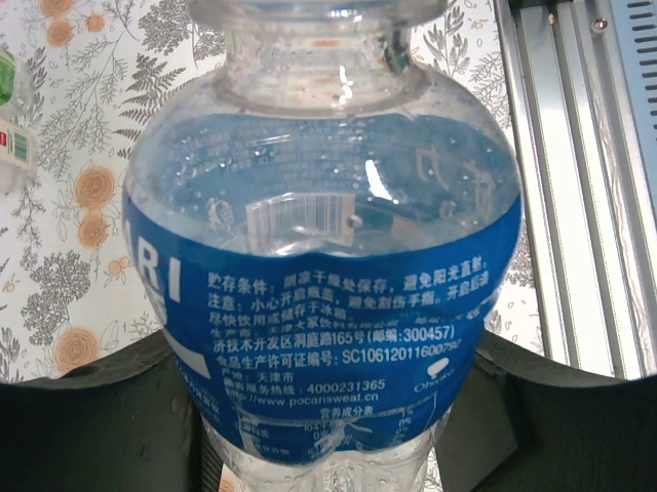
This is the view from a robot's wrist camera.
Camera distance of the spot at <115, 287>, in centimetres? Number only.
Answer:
34.8
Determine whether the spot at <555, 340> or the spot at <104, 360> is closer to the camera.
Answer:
spot at <104, 360>
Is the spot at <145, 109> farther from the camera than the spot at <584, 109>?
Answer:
Yes
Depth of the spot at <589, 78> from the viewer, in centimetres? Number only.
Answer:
32.9
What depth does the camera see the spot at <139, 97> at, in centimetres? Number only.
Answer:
37.9
